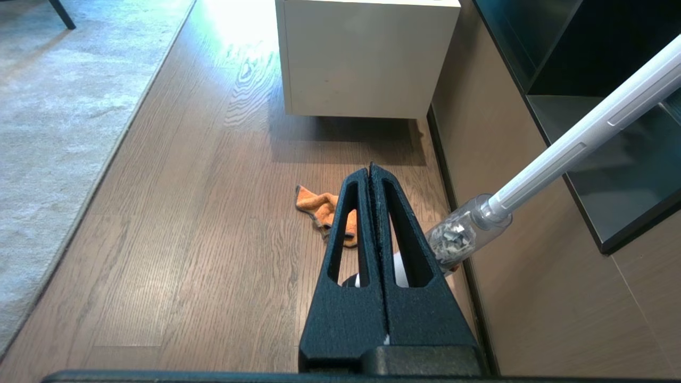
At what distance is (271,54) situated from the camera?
126.1 centimetres

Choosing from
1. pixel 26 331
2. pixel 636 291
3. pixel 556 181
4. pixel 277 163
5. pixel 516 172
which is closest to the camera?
pixel 636 291

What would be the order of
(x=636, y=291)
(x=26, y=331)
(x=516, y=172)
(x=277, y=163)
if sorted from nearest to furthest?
(x=636, y=291) < (x=516, y=172) < (x=26, y=331) < (x=277, y=163)

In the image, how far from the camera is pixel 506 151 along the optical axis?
0.611 metres

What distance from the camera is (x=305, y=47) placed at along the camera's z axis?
0.752 meters

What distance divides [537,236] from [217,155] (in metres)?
0.789

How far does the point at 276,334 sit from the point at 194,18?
4.264 ft

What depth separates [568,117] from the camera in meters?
0.524

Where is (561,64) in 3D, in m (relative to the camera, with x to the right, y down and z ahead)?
(0.329, -0.189, 0.508)

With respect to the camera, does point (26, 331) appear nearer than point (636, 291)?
No

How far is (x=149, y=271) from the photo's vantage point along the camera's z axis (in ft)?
2.417

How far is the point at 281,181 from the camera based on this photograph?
0.904 m

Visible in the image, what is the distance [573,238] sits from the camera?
0.446m

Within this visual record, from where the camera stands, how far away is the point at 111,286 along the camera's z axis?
0.713 metres

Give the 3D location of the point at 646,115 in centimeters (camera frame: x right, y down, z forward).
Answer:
(48.0, -11.8, 53.4)

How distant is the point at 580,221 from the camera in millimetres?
433

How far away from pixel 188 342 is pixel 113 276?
234mm

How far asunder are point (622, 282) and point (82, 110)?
4.298 feet

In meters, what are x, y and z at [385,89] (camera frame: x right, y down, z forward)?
(0.109, -0.251, 0.844)

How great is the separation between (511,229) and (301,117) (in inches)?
27.38

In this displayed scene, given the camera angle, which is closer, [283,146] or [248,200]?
[248,200]

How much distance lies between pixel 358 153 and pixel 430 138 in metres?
0.238

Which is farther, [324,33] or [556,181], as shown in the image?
[324,33]
